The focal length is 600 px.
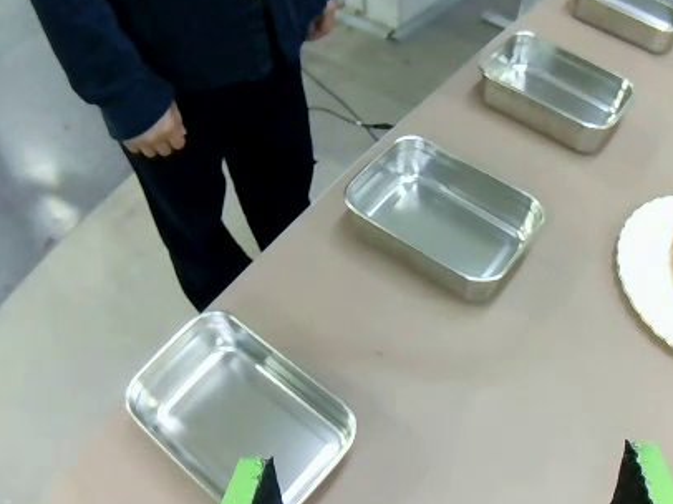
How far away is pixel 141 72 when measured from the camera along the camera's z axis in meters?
0.76

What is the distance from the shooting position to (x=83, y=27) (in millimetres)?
653

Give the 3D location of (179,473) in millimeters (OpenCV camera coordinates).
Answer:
(-145, 195, 504)

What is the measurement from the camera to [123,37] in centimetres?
70.9

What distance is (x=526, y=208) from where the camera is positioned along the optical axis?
1.954 ft

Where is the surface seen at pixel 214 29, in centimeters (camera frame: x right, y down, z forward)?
(-16.6, -30.0, 76.2)

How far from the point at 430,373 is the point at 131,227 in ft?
5.02

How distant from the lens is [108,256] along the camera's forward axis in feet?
5.95

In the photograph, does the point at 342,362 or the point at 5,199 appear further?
the point at 5,199

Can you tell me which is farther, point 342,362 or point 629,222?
point 629,222

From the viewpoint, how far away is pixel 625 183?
67.0cm

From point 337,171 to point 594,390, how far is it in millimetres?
1467

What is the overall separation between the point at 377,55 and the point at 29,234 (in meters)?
1.43

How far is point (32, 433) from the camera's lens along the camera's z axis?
4.872 feet

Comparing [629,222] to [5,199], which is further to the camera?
[5,199]

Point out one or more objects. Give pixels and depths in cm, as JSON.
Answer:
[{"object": "white plate", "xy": [642, 266], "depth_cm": 58.7}]

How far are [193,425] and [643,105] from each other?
0.71 metres

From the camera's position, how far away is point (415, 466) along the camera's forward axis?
49.6cm
